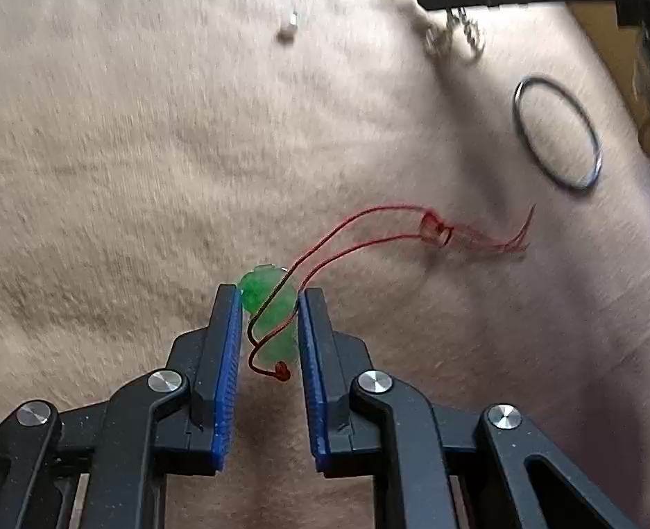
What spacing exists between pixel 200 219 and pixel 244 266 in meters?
0.022

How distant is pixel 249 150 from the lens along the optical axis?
150mm

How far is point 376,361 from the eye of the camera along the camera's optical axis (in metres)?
0.148

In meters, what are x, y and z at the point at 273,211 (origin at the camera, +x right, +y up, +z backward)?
(-0.018, 0.019, -0.148)

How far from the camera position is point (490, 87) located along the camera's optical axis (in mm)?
196

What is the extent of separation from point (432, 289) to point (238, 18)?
141 mm

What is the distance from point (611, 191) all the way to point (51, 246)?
0.914 feet

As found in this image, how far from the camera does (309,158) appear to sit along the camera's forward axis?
0.156m

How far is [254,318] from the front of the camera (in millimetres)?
128

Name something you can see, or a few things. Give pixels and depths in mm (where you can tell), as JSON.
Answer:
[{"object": "dark bangle", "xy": [557, 133]}, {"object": "green pendant", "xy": [267, 314], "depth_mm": 128}]

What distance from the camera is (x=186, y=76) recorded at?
15.0 centimetres

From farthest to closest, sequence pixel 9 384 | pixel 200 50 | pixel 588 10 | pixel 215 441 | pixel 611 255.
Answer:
pixel 588 10
pixel 611 255
pixel 200 50
pixel 9 384
pixel 215 441

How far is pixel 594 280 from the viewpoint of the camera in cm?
19.0

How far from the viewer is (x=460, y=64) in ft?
0.634

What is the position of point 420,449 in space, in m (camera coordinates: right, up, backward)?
(0.017, -0.033, -0.069)

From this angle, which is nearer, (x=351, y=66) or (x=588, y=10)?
(x=351, y=66)

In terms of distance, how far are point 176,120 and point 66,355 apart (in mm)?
94
